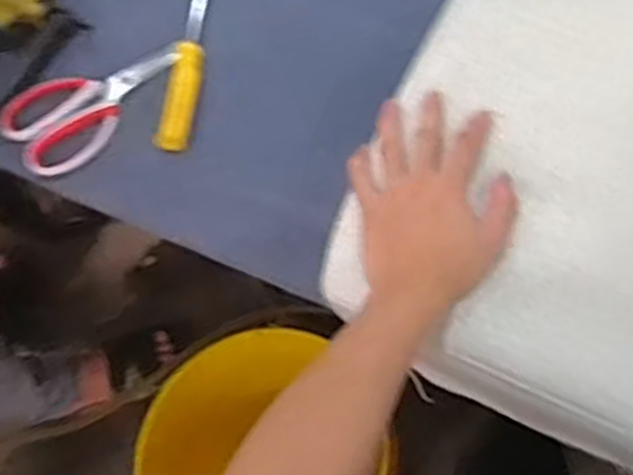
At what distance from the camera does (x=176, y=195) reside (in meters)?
0.807

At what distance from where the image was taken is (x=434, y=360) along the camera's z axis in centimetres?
64.7

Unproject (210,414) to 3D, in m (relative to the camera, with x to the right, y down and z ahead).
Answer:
(-0.136, 0.240, 1.181)

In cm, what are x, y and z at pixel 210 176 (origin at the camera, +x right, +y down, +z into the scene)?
(-9.5, -5.8, 80.4)

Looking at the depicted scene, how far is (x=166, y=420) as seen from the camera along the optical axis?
3.855 ft

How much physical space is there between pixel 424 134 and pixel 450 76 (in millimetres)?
67

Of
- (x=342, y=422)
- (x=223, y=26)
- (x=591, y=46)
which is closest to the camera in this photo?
(x=342, y=422)

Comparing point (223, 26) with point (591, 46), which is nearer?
point (591, 46)

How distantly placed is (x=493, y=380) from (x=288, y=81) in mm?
363

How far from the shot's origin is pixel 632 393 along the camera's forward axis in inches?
23.19

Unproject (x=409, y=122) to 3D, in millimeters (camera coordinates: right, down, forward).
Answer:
(81, -100, 703)

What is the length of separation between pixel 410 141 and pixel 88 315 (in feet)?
3.853

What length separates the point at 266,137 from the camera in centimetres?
79.8

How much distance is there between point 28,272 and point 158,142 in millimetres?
978

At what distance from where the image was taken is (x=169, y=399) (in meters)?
1.188

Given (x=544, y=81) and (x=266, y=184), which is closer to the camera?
(x=544, y=81)

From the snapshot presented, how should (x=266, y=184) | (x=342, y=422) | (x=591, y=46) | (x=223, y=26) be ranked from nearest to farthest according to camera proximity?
(x=342, y=422)
(x=591, y=46)
(x=266, y=184)
(x=223, y=26)

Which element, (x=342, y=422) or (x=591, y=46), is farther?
(x=591, y=46)

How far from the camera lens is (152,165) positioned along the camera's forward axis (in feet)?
2.720

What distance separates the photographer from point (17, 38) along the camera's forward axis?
914 millimetres

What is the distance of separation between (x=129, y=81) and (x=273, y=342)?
0.473 m

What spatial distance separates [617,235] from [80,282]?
1.289m

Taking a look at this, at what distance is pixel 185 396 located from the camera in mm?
1182
